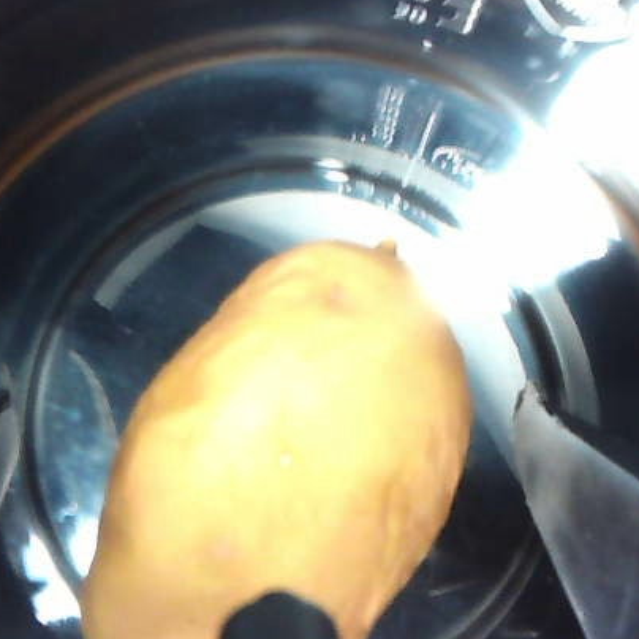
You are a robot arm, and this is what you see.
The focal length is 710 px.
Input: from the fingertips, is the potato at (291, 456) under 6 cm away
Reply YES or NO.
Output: YES
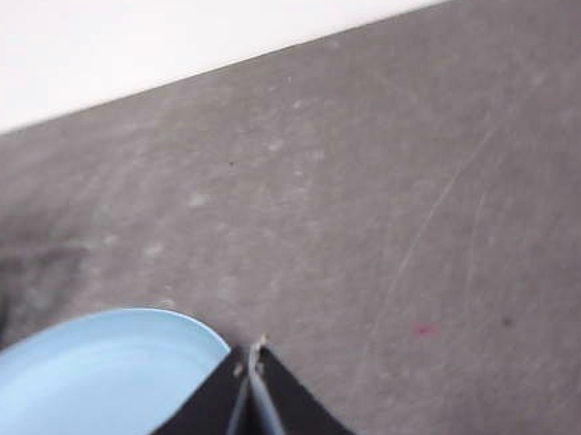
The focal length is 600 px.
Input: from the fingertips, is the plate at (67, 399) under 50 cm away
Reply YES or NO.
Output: YES
